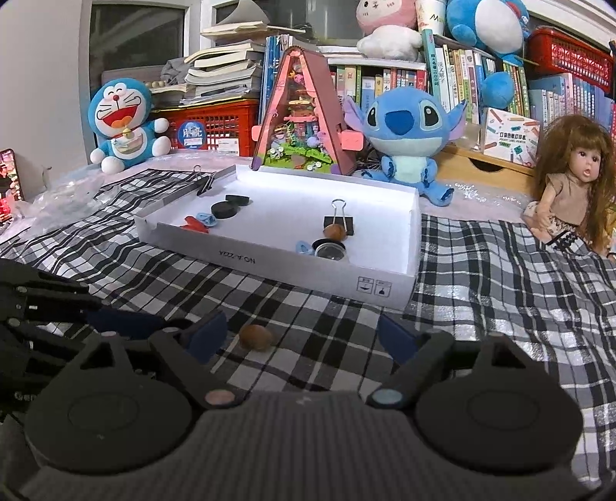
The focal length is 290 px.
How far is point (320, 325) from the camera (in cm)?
20.4
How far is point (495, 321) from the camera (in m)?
0.201
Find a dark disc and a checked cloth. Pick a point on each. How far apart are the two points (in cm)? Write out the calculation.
Dark disc: at (221, 209), depth ≈ 35.3 cm
Checked cloth: at (486, 275), depth ≈ 24.7 cm
Offset in the image plane ≈ 29.8 cm
Depth offset = 35.3 - 24.7 = 10.6 cm
Straight-line distance = √(offset in the image plane² + depth offset²) = √(29.8² + 10.6²) = 31.6 cm
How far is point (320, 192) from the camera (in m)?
0.423
